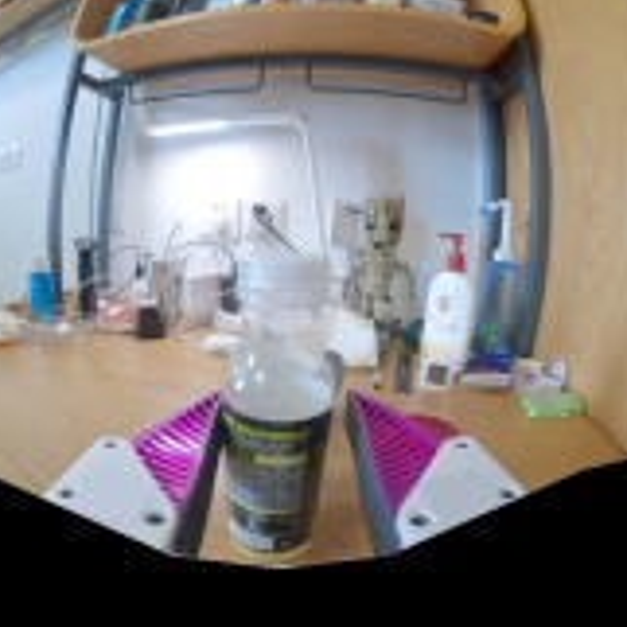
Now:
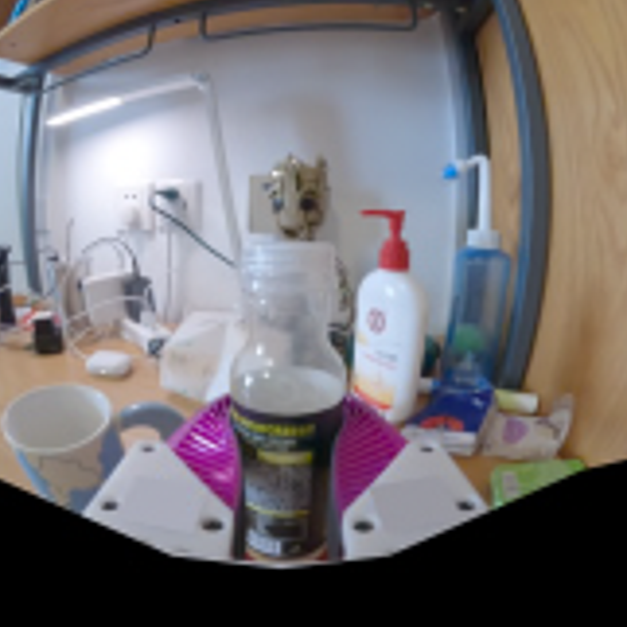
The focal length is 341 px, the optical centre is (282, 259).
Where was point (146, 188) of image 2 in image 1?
[235, 202]
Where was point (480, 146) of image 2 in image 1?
[500, 189]
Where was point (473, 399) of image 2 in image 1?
[501, 358]
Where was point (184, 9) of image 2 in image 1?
[291, 58]
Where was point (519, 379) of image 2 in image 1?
[529, 349]
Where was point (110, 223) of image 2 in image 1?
[198, 229]
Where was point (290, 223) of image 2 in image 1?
[380, 240]
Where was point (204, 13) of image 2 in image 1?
[309, 65]
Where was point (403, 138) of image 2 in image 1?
[444, 180]
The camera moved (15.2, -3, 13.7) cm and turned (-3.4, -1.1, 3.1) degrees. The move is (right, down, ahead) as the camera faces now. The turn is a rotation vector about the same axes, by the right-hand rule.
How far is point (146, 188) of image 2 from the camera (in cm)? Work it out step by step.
Same point in image 1: (235, 202)
Lens distortion: too large to triangulate
Estimated depth ~ 56.7 cm
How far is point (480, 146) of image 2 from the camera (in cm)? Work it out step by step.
Same point in image 1: (500, 189)
Lens distortion: too large to triangulate
Estimated depth ~ 42.0 cm
